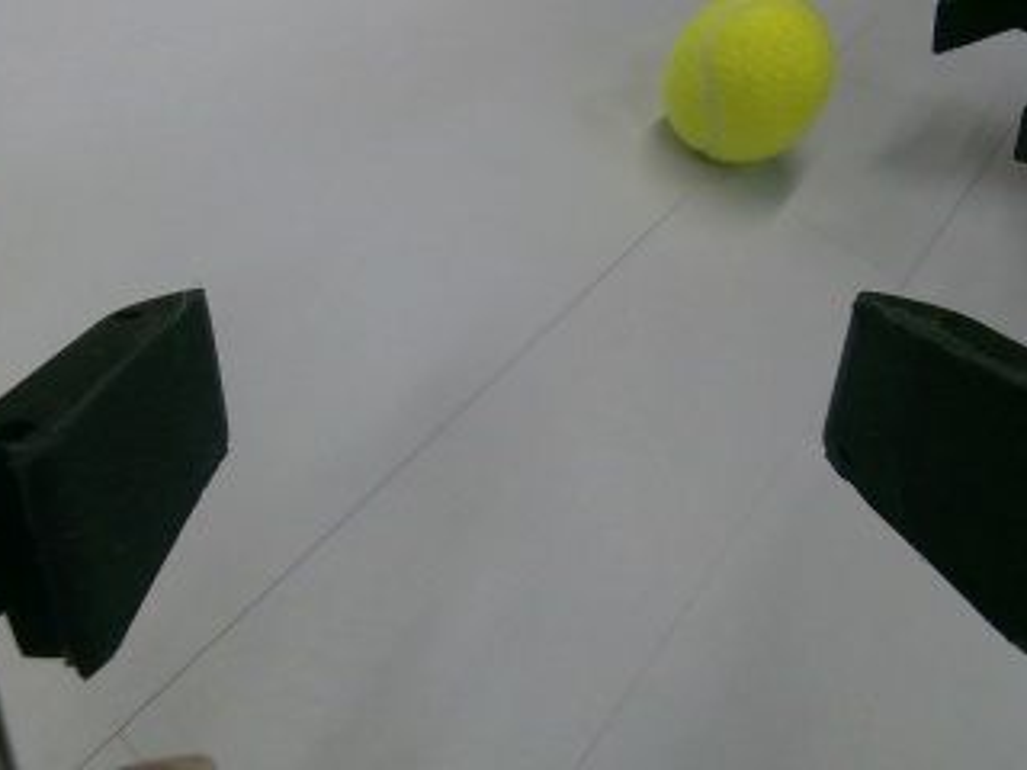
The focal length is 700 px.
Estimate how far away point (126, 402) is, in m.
0.075
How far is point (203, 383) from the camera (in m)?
0.092
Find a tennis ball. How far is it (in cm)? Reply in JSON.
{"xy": [752, 56], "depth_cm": 26.3}
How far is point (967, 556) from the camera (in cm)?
7.3
